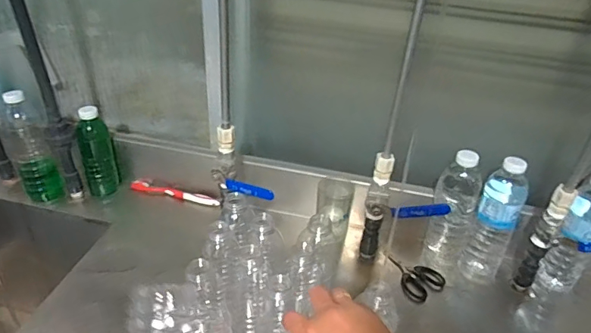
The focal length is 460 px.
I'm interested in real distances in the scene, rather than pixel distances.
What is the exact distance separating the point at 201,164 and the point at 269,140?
0.150 metres

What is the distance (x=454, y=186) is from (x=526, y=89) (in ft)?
1.279

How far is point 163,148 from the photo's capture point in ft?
2.864

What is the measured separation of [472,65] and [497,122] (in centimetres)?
14.2

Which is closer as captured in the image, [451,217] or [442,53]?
[451,217]

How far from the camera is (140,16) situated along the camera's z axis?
883 millimetres

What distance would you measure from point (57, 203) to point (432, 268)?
2.305ft

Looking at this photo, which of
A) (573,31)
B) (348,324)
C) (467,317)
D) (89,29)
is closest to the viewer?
(348,324)

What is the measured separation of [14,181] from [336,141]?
0.673 meters

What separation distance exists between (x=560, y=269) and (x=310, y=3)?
26.15 inches

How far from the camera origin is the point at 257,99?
0.900 metres

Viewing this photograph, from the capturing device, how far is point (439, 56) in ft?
3.069

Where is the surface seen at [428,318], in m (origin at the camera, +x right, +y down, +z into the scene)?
(0.220, 0.251, 0.759)

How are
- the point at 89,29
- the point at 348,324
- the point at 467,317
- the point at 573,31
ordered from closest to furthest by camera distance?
the point at 348,324
the point at 467,317
the point at 573,31
the point at 89,29

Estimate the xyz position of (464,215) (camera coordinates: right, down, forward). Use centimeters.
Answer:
(26.8, 7.7, 72.7)

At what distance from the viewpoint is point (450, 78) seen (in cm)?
96.1

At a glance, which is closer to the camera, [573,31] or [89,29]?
[573,31]

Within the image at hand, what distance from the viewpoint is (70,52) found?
3.167 feet

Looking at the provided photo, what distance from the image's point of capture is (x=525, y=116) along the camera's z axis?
3.166ft

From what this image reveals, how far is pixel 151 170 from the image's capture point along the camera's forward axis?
0.904m

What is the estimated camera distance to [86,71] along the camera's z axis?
982mm

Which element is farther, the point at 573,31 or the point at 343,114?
the point at 343,114

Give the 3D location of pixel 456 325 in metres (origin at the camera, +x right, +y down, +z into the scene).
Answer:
(0.251, 0.248, 0.716)
